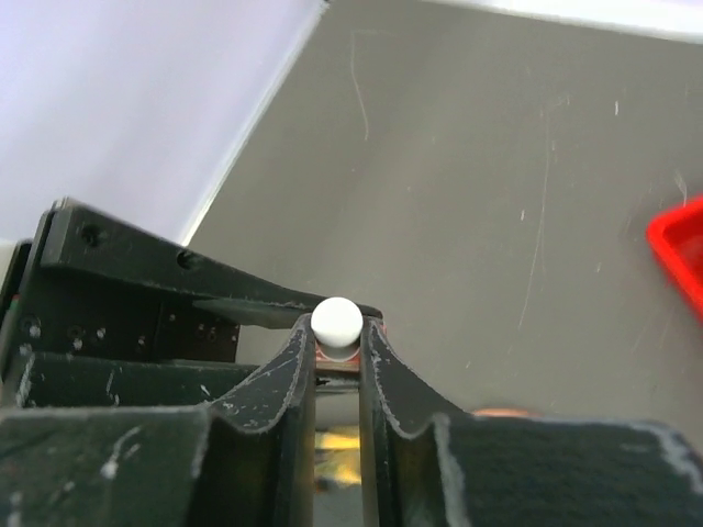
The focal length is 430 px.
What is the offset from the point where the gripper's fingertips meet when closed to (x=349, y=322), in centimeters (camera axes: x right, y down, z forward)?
(0.3, -0.4, -2.1)

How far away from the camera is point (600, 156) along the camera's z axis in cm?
56.0

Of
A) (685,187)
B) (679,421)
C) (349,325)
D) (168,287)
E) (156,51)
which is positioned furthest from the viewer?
(156,51)

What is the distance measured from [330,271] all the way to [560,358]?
342 millimetres

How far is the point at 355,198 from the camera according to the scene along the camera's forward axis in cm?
69.2

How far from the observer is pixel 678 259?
1.394 ft

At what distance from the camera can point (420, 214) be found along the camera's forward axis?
0.639m

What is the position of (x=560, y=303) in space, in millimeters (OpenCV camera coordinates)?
(260, 45, 531)

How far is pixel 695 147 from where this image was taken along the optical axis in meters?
0.519

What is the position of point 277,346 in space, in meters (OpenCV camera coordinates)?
(-0.115, 0.124, 0.671)

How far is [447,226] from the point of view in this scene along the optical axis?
617 millimetres

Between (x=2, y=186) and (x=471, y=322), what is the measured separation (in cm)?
68.6

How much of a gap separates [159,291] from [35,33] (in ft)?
2.051

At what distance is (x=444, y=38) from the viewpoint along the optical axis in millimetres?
713

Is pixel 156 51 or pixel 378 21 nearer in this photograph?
pixel 156 51

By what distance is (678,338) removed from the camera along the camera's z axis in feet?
1.553

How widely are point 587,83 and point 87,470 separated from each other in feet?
2.347

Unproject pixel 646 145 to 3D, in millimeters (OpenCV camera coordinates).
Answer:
(376, -155, 542)

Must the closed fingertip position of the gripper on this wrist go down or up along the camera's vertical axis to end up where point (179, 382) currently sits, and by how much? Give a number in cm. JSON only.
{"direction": "down", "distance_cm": 2.0}

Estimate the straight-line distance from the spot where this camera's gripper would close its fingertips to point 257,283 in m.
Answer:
0.039

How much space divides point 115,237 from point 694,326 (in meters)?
0.568

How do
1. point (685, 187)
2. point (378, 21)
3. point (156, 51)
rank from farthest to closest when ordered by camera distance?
point (378, 21), point (156, 51), point (685, 187)

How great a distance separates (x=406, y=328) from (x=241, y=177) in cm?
43.2

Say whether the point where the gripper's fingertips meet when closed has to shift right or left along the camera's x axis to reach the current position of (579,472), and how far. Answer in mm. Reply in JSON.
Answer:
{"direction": "right", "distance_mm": 21}

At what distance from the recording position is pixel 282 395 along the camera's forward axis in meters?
0.082

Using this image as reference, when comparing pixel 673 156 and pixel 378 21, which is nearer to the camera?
pixel 673 156

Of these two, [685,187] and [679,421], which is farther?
[685,187]
